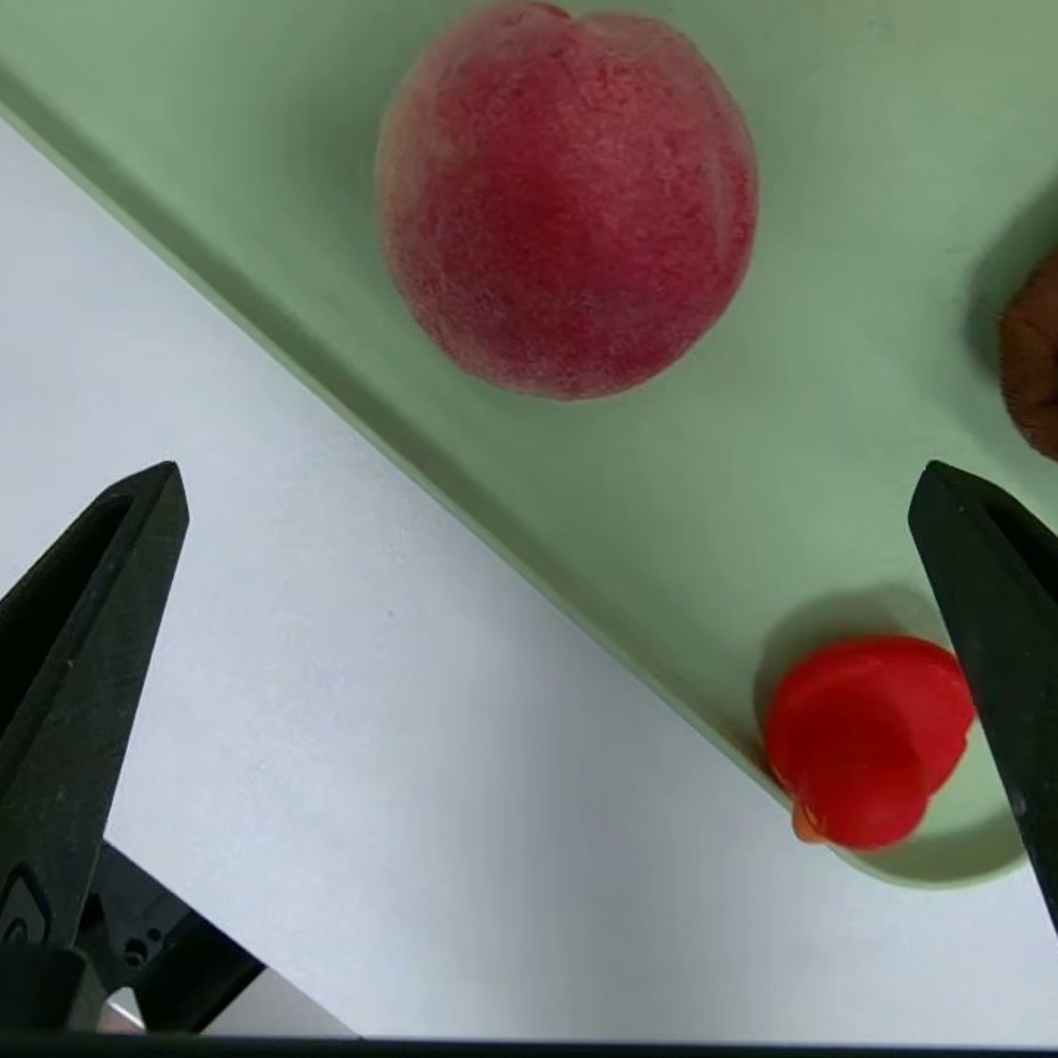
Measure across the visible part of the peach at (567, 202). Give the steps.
Real span ≈ 6.6 cm
Edge pixels: (377, 177), (752, 228)
Span in pixels = sqrt((752 - 377)^2 + (228 - 177)^2) = 378 px
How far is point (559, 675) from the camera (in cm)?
24.7
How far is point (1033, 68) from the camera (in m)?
0.203
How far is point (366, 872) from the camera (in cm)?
26.6
